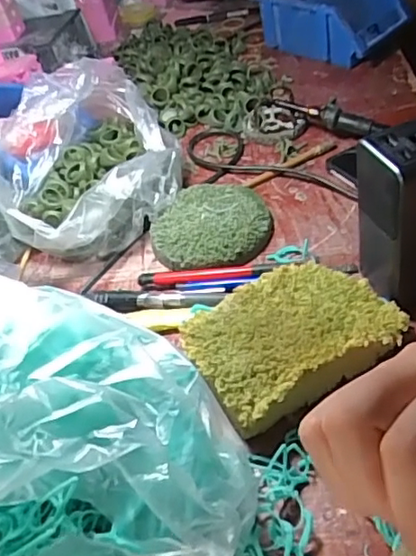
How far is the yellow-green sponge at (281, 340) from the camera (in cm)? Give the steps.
Opposite edges: (221, 405), (395, 302)
True size ≈ 13.9 cm
Size in pixels = √((395 - 221)² + (405 - 302)²) = 202 px
Focal length ≈ 570 px
Distance = focal length · true size / size in pixels = 570 · 13.9 / 202 = 39.2 cm
